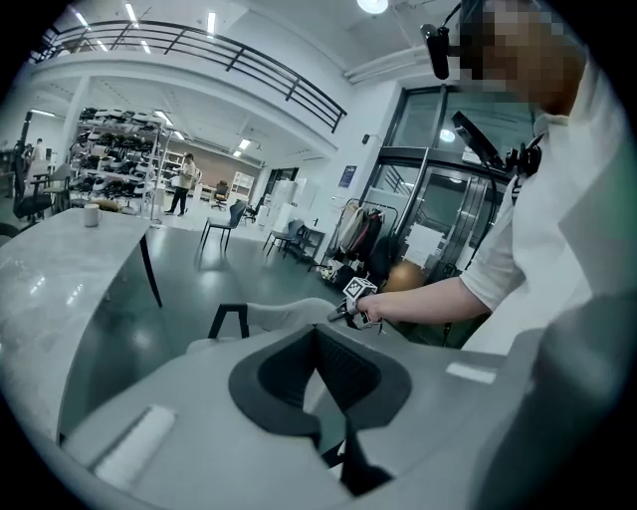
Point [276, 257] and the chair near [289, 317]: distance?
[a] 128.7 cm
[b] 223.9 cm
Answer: [b] 223.9 cm
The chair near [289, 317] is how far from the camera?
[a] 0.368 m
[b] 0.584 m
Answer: [b] 0.584 m
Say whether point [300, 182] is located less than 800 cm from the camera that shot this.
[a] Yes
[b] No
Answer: [a] Yes
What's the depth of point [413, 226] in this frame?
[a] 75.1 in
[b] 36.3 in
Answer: [a] 75.1 in
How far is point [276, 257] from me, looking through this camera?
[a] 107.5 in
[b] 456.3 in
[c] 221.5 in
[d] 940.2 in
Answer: [a] 107.5 in
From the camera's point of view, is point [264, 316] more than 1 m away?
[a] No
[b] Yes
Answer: [a] No
